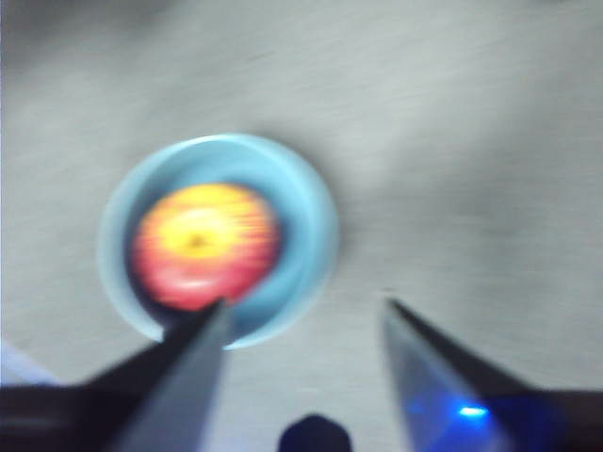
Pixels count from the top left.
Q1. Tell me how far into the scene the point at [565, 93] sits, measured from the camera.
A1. 31.5 cm.

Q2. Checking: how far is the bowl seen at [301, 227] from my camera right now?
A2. 27.7 cm.

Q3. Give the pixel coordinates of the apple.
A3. [205, 247]

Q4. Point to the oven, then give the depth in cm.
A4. I don't see an oven.

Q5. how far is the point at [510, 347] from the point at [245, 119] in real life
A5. 24.4 cm.

